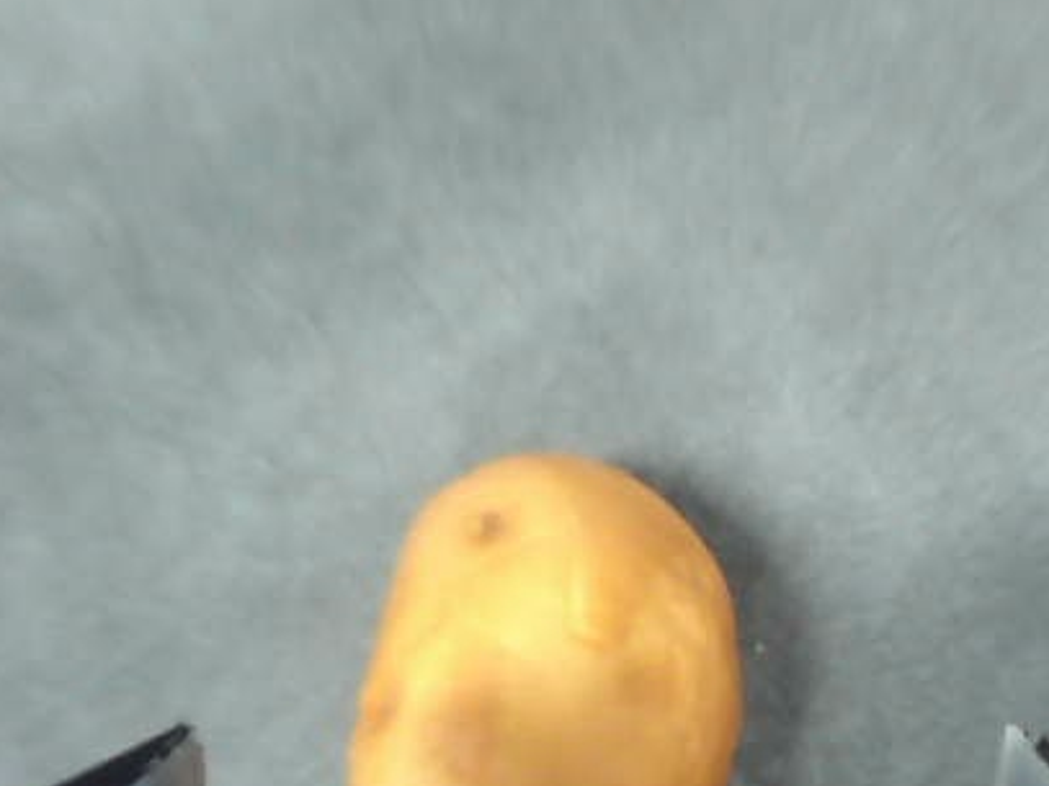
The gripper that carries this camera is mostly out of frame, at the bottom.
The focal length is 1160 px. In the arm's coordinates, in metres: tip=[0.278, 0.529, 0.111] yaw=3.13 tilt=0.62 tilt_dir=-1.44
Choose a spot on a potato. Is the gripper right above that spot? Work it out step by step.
Potato: at (547, 743)
Where the gripper would land: (648, 771)
Offset right in the picture ≈ -0.015 m
Offset up in the picture ≈ 0.004 m
Picture right, in the arm's axes = (cos(yaw), sin(yaw)) = (cos(3.13), sin(3.13)) = (-1.000, 0.012)
Picture up, in the arm's axes = (-sin(yaw), cos(yaw)) = (-0.012, -1.000)
Move = offset right × picture right + offset up × picture up = -0.015 × (-1.000, 0.012) + 0.004 × (-0.012, -1.000) = (0.015, -0.004) m
New position = tip + move = (0.278, 0.529) + (0.015, -0.004) = (0.293, 0.525) m
Distance to move = √(0.015² + (-0.004)²) = 0.016 m
Lined up (within 0.02 m)? 0.016 < 0.02, so yes
